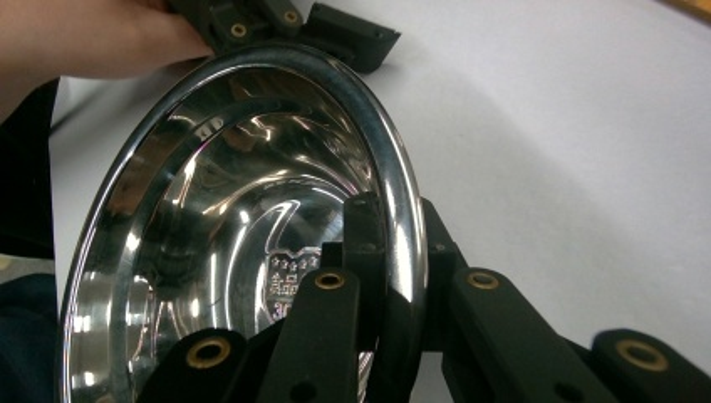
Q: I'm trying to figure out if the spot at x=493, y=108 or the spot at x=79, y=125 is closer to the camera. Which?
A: spot at x=493, y=108
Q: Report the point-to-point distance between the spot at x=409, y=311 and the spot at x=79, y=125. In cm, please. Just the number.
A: 31.8
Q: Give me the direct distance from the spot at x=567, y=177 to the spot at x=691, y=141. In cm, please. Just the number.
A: 3.5
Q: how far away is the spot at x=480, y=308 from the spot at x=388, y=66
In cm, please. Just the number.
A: 13.8
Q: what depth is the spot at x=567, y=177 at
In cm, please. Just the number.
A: 12.4
